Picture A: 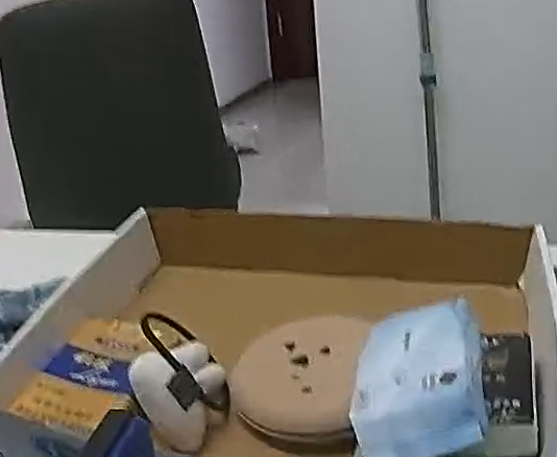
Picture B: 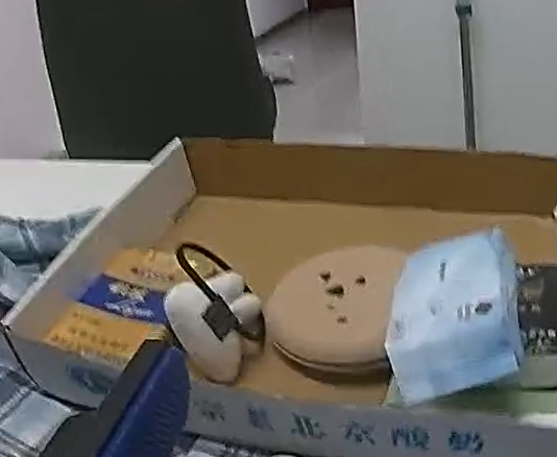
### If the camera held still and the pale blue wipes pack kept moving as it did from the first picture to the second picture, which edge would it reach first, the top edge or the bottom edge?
the top edge

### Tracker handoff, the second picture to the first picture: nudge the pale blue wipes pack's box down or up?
down

